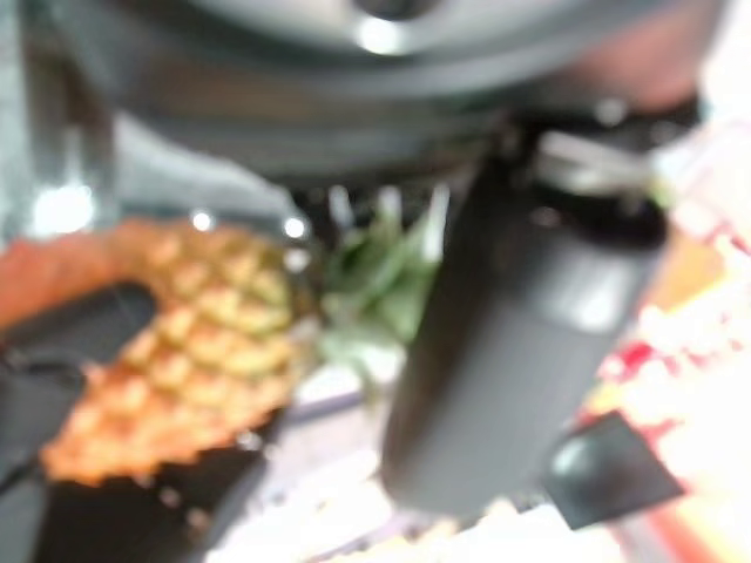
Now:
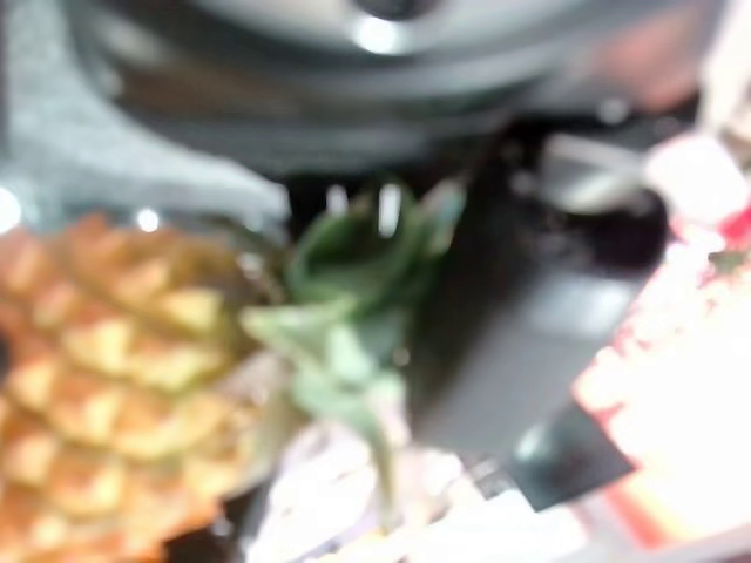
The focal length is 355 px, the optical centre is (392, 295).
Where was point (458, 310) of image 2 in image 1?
on the gripper
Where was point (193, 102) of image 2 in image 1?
on the gripper
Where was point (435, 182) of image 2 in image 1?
on the gripper
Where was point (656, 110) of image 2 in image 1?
on the gripper
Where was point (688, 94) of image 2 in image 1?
on the gripper
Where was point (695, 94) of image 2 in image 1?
on the gripper
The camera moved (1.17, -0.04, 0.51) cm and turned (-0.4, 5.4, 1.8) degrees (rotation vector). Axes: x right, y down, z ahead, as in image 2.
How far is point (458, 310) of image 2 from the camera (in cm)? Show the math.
Match in image 1: it moves with the camera, so can't triangulate
Estimated depth ≈ 6.0 cm
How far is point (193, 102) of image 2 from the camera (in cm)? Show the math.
Match in image 1: it moves with the camera, so can't triangulate
Estimated depth ≈ 5.1 cm
